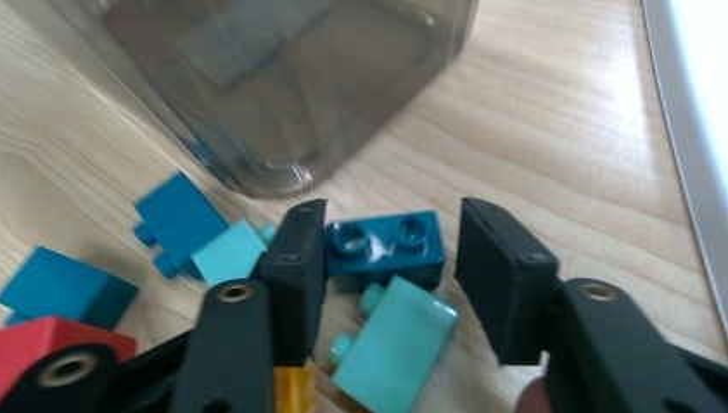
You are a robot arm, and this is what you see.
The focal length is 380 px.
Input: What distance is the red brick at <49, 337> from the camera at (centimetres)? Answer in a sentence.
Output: From where the picture was taken, the red brick at <49, 337> is about 8.7 centimetres away.
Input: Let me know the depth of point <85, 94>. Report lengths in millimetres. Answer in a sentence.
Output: Seen from the camera, point <85, 94> lies at a depth of 180 millimetres.
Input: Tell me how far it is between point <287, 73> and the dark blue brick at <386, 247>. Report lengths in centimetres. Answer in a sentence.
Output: The dark blue brick at <386, 247> lies at a distance from point <287, 73> of about 4.7 centimetres.
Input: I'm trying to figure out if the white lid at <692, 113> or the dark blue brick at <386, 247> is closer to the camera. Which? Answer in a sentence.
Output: Comparing the white lid at <692, 113> with the dark blue brick at <386, 247>, the nearer to the camera is the dark blue brick.
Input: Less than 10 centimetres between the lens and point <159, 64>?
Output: Yes.
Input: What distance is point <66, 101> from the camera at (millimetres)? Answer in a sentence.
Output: The range from the camera to point <66, 101> is 180 millimetres.
